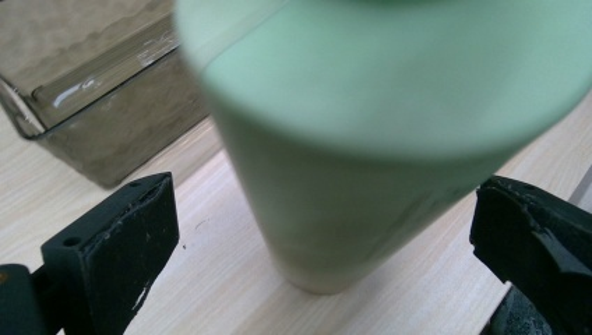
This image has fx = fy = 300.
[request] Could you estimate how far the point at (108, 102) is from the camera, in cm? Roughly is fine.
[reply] 19 cm
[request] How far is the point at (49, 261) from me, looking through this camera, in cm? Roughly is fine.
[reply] 6 cm
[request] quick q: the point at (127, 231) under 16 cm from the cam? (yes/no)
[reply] yes
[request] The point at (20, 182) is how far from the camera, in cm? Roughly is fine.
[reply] 25 cm
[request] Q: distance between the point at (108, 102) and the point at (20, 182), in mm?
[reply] 132 mm
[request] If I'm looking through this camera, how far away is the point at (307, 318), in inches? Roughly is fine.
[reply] 8 in
